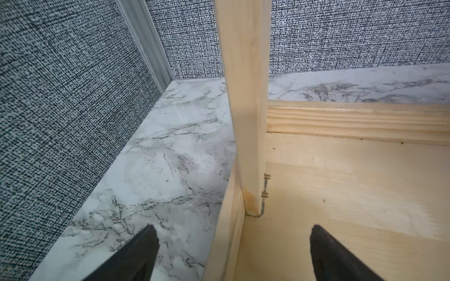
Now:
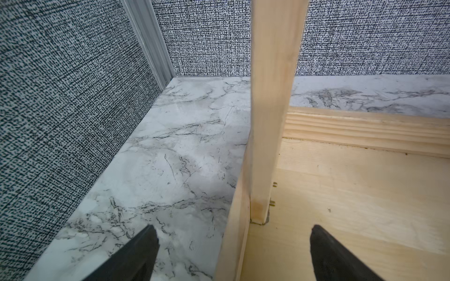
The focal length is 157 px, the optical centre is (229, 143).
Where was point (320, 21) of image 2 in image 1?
[314, 18]
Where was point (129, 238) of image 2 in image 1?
[129, 234]
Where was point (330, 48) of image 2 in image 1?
[325, 44]
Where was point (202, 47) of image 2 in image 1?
[199, 50]
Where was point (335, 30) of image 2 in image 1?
[329, 25]
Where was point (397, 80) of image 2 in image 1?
[394, 72]
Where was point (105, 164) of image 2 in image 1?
[108, 167]
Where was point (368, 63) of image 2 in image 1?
[364, 56]
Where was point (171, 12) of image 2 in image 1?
[168, 18]
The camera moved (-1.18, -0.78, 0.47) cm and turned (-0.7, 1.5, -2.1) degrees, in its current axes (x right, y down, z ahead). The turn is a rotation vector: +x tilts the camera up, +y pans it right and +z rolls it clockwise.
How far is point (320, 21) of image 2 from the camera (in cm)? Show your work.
Match in image 1: (314, 18)
Lens distortion: small, but non-square pixels can throw off triangulation
Depth ≈ 32.7 cm
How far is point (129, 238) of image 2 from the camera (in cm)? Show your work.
Match in image 1: (129, 234)
Lens distortion: small, but non-square pixels can throw off triangulation
Depth ≈ 17.5 cm
